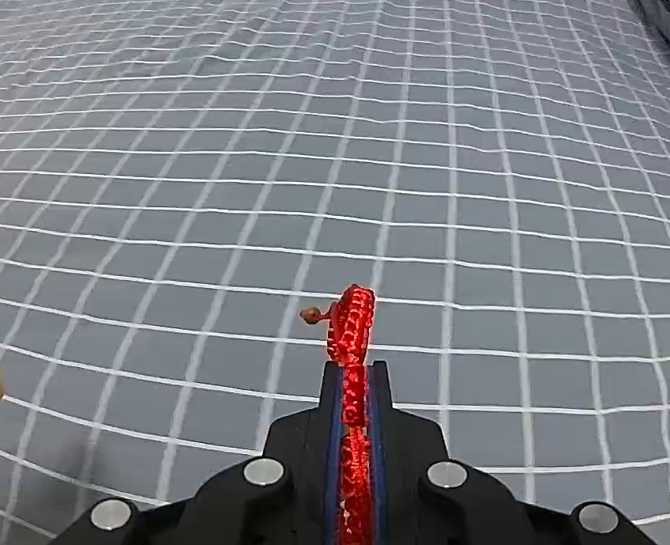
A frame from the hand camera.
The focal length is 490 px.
I'd like the distance from the camera to the surface at (129, 28). Give it in centimetres.
61.3
For this photo, is the surface at (333, 59) or the surface at (410, 381) closer to the camera?
surface at (410, 381)
How far off is the surface at (296, 263) from whoever took this picture? Give it in centimetres.
33.3
What's the range from the camera to the surface at (7, 104)? Give it in centimetres.
50.2
I want to know how far the surface at (408, 297) is from the camera. Give it in centimetres.
31.4
How far from the camera would you say the surface at (147, 287) is? Give it in centimetres.
32.0
what is distance between the surface at (410, 381) and the surface at (333, 59)
Give it in centimetres.
40.6
